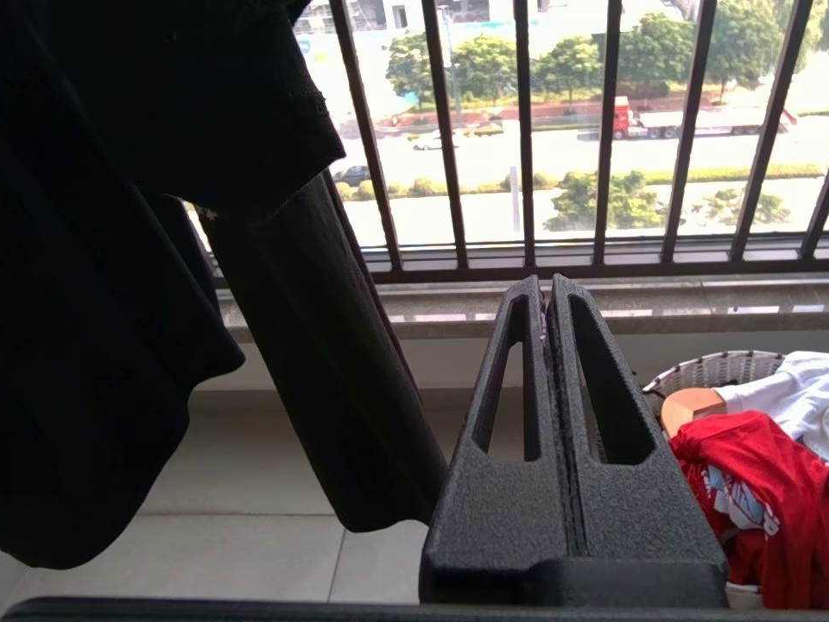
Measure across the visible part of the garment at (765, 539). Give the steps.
True size ~ 16.9 cm
Endpoints: (733, 582), (824, 464)
Apparent size = sqrt((824 - 733)**2 + (582 - 464)**2) = 149 px
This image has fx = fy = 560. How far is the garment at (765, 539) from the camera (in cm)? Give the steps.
Distance = focal length * true size / apparent size = 560 * 16.9 / 149 = 63.5 cm
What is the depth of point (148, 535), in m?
1.079
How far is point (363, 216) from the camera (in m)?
1.040
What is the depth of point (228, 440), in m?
1.213
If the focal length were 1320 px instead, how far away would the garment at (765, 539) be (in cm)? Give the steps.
Distance = focal length * true size / apparent size = 1320 * 16.9 / 149 = 149.7 cm
